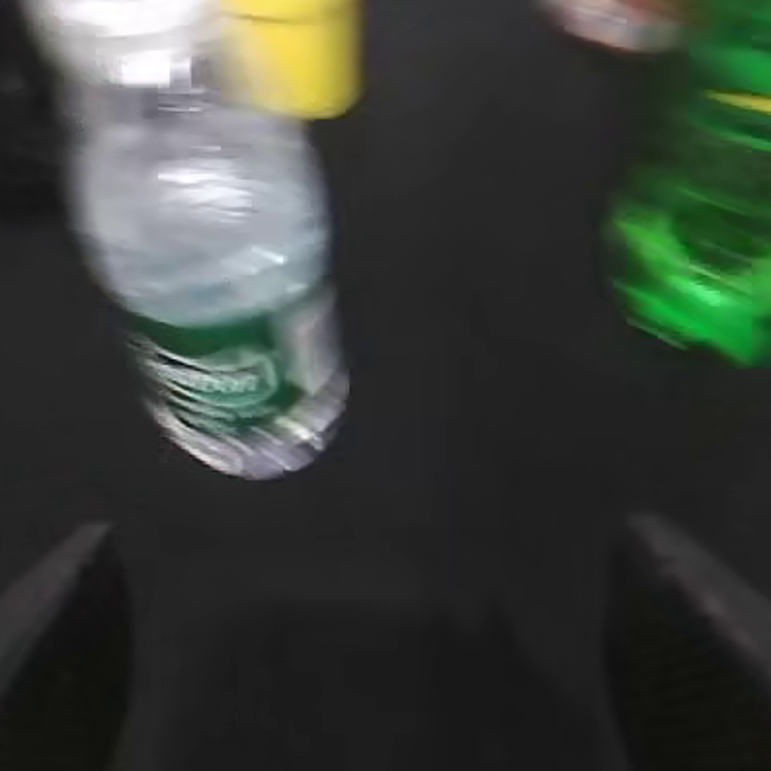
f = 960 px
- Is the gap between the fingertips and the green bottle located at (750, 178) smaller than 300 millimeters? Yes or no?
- yes
